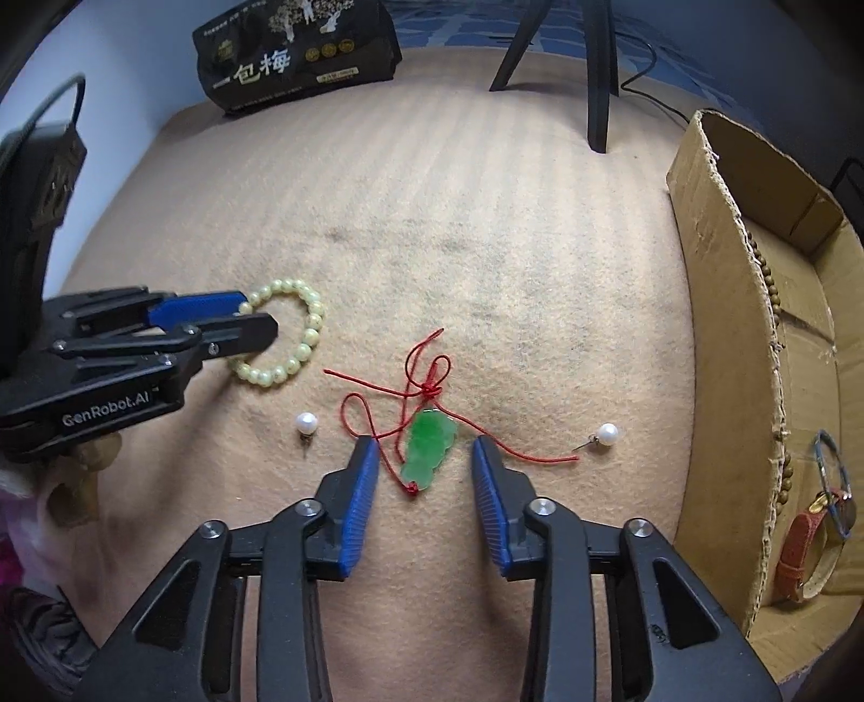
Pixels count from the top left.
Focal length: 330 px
Ignore everything else; how wide is the jade pendant at (x=433, y=430) in mm? ~14 mm
The length of the jade pendant at (x=433, y=430) is what in mm? ~29 mm
Find the depth of the jade pendant at (x=433, y=430). Report lengths in mm. ~121 mm
